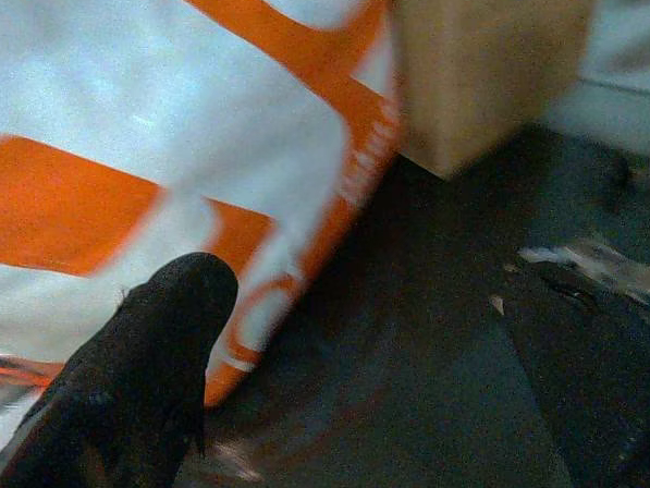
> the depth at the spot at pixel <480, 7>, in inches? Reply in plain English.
Looking through the camera, the spot at pixel <480, 7> is about 9.4 inches away.
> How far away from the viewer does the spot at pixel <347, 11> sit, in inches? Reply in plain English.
In this image, the depth of the spot at pixel <347, 11> is roughly 8.1 inches.
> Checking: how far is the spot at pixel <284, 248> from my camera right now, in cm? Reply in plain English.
The spot at pixel <284, 248> sits 23.6 centimeters from the camera.
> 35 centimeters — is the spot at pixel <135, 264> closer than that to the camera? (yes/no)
yes
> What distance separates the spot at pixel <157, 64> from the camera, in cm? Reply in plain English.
The camera sees the spot at pixel <157, 64> at a depth of 15.5 centimeters.
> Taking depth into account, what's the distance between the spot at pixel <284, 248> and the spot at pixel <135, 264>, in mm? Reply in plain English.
Measured in 3D, the distance from the spot at pixel <284, 248> to the spot at pixel <135, 264> is 80 millimeters.
